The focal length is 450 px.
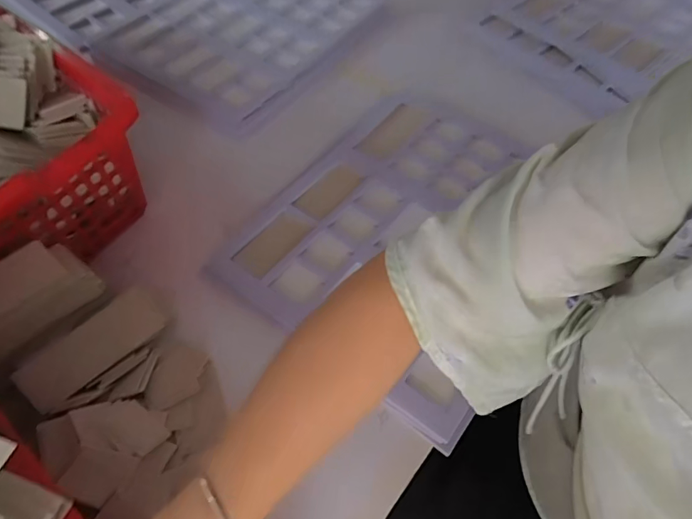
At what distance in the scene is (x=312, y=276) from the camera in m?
0.544

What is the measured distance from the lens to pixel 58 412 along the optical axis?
0.464 m

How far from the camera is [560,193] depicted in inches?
8.90

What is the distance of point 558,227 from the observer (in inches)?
8.98

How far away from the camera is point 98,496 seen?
417 mm

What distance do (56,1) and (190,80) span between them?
0.431 meters

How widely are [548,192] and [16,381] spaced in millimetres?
514

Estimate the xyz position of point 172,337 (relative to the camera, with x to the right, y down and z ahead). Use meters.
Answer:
(-0.199, 0.090, 0.531)

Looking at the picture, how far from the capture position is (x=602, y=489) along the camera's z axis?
256 millimetres

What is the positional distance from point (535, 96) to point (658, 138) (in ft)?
2.000

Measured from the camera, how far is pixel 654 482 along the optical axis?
0.717 ft

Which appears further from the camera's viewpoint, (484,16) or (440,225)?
(484,16)

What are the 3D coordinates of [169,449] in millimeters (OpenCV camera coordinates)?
(-174, 189, 458)

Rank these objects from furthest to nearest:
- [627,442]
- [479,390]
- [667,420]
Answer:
[479,390] > [627,442] > [667,420]

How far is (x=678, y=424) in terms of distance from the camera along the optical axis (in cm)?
20.3

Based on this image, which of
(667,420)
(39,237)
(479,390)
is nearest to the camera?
(667,420)

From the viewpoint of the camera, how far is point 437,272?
0.267m

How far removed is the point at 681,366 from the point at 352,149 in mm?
524

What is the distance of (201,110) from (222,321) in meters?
0.370

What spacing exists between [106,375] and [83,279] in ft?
0.340

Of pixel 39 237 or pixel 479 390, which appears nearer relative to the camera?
pixel 479 390

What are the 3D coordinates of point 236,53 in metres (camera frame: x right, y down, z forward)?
(-0.191, -0.362, 0.805)
